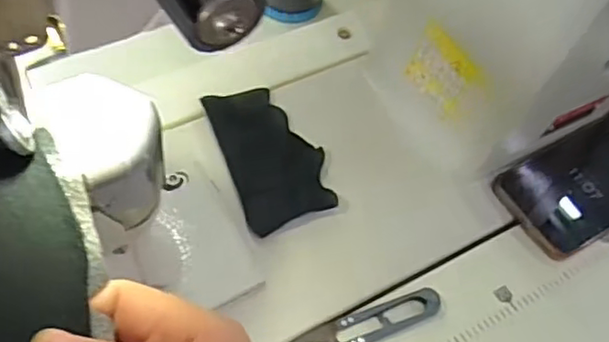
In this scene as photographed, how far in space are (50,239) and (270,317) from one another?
211 millimetres

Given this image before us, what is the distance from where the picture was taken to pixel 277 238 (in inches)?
16.87

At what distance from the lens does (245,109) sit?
0.462 metres

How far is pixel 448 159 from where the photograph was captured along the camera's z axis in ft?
1.510

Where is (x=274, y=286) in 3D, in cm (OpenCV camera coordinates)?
(-2.0, 7.7, 41.6)

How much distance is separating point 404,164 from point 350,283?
99 millimetres

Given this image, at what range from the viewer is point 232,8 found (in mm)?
118

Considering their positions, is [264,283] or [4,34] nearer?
[4,34]

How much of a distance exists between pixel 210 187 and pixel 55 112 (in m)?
0.196

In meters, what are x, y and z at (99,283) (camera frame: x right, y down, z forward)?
(-0.075, 0.041, 0.224)

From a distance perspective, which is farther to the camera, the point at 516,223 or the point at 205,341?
the point at 516,223

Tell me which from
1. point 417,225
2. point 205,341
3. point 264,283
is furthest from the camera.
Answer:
point 417,225

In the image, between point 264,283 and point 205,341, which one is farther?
point 264,283

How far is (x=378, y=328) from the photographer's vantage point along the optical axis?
41.0 centimetres

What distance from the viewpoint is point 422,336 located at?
0.409 meters

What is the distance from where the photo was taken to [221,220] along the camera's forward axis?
42.5 cm

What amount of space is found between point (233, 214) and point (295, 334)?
0.297 feet

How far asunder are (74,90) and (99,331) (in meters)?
0.101

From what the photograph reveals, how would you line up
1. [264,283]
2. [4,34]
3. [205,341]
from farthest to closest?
[264,283], [205,341], [4,34]

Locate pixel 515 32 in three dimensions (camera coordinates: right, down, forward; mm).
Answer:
(125, -83, 377)

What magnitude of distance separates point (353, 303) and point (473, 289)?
0.275ft

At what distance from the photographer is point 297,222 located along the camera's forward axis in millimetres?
436

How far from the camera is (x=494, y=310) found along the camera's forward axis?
16.73 inches
